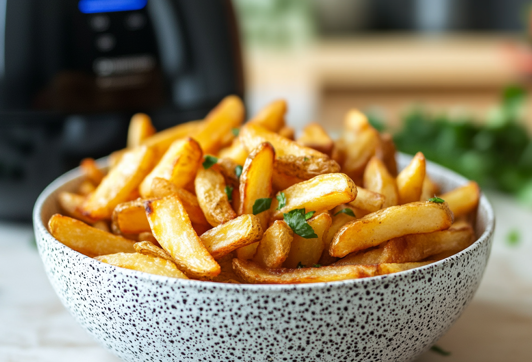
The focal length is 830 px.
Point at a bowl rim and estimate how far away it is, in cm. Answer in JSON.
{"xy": [253, 286], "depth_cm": 31.9}
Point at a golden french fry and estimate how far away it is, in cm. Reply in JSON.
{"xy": [299, 273], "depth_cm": 34.1}
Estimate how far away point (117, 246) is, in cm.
38.2
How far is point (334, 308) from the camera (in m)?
0.324
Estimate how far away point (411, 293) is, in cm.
33.5
